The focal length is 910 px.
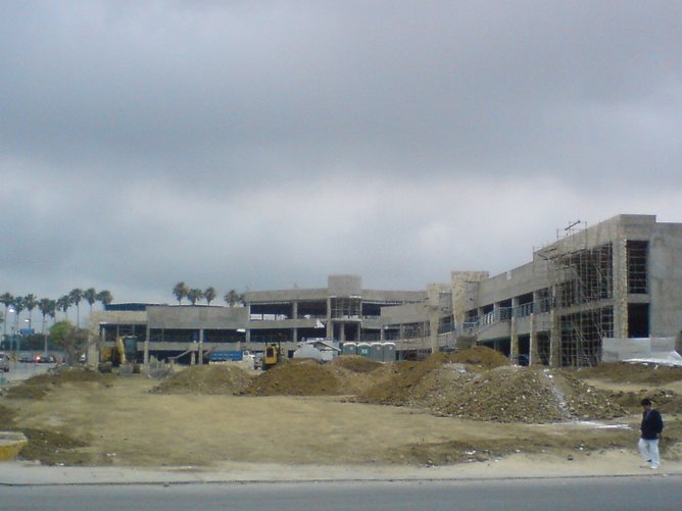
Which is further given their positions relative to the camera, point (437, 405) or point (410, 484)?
point (437, 405)

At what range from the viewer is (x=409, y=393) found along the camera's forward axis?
42.7 m

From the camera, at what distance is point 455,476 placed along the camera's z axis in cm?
1923

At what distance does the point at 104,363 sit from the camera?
7905cm

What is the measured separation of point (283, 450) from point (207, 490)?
22.4 feet

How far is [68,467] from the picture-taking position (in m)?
19.2

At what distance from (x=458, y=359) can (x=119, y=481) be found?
40.7m

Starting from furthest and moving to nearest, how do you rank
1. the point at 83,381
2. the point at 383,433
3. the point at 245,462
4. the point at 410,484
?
the point at 83,381, the point at 383,433, the point at 245,462, the point at 410,484

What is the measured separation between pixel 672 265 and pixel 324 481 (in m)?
51.5

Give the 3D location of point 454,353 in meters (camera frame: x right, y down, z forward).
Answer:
(7.49, 6.46, 59.44)

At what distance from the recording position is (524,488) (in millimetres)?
17368

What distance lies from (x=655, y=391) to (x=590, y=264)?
94.4ft

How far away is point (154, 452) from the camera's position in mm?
22300

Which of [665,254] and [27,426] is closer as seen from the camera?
[27,426]

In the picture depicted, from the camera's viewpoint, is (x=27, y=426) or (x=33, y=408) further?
(x=33, y=408)

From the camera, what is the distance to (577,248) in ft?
227

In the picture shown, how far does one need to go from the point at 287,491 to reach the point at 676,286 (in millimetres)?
53173

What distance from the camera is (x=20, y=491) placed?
15835 mm

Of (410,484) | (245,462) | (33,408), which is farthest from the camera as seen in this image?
(33,408)

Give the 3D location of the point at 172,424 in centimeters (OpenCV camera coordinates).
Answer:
(-548, 551, 2964)

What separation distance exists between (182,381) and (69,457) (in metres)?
36.8

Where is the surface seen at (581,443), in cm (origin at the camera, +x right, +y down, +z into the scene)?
(657, 513, 2448)

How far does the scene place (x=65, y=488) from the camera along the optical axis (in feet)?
53.8
